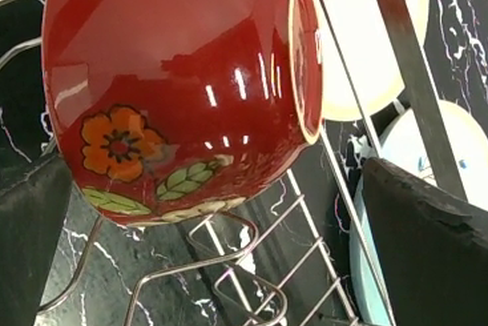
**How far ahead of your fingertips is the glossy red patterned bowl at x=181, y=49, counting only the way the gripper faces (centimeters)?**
1.1 cm

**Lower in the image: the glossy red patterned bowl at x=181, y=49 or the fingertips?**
The fingertips

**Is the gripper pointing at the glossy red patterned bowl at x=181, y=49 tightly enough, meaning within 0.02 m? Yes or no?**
No

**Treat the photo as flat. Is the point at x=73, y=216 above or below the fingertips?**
Below

